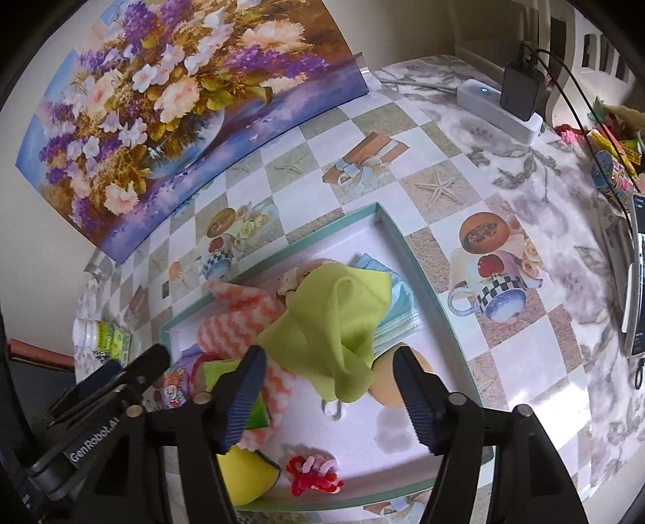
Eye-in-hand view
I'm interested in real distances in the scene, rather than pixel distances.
The estimated distance from point x=244, y=161 to point x=126, y=316 is 35.5 cm.
Between point x=351, y=341 and point x=449, y=188, the distance is 18.1 cm.
From where the picture was taken, point x=244, y=161 is about 32.6 cm away.
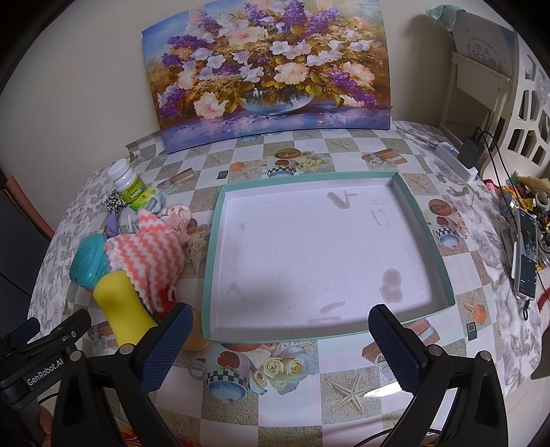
The estimated distance from point x=380, y=194 to point x=223, y=111 is 39.4 cm.
Between point x=164, y=227 and point x=283, y=193, the distance is 19.2 cm.
From where the picture was taken, point x=400, y=244 is about 25.8 cm away.
